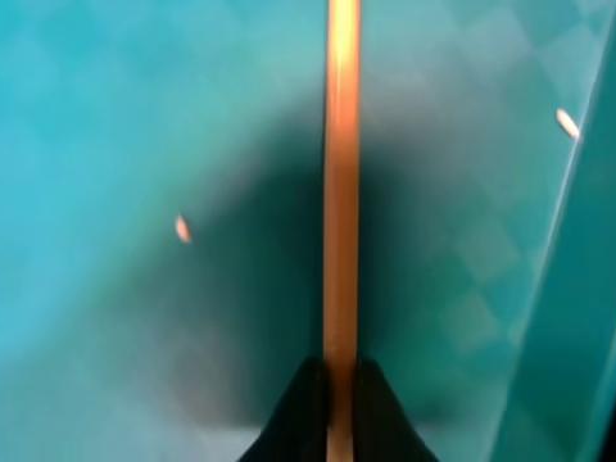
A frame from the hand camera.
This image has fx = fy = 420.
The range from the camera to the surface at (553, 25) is 8.2 cm.
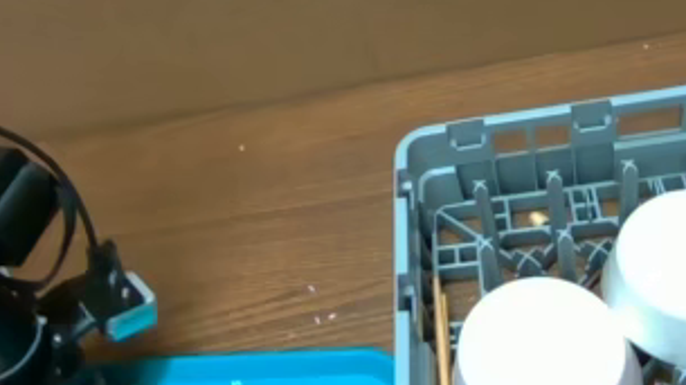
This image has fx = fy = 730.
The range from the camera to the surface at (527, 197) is 60.2 cm.
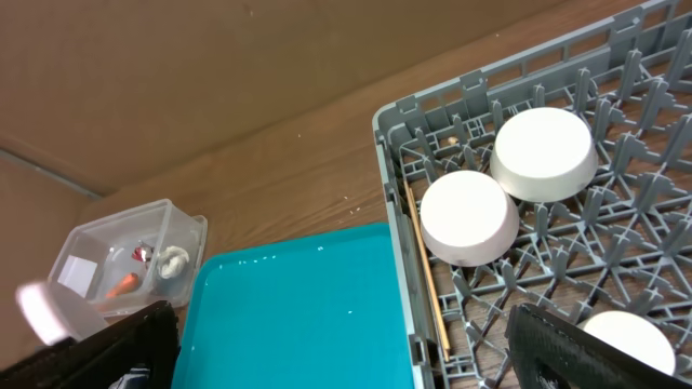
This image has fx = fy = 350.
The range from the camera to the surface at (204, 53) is 64.4 cm.
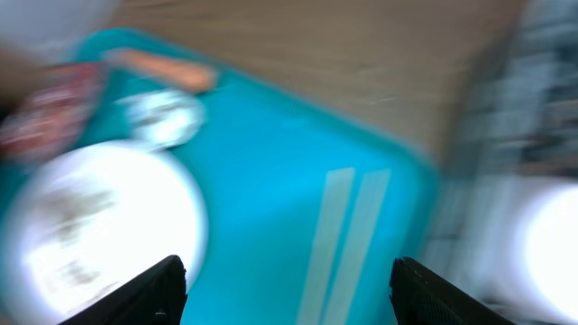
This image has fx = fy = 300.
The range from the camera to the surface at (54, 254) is 30.5 cm.
